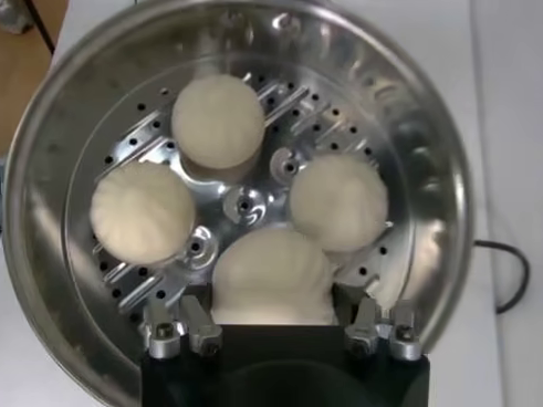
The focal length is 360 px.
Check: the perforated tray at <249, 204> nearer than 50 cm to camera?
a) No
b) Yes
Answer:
b) Yes
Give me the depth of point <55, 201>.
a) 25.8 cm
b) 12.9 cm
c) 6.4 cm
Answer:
a) 25.8 cm
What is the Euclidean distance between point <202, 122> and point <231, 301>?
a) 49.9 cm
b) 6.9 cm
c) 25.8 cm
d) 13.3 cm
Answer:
d) 13.3 cm
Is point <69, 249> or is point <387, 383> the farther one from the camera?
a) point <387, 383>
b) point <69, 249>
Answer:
b) point <69, 249>
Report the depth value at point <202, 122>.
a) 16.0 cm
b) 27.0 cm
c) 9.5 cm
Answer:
b) 27.0 cm
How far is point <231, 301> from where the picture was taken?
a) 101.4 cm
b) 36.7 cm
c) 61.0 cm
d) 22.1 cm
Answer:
d) 22.1 cm
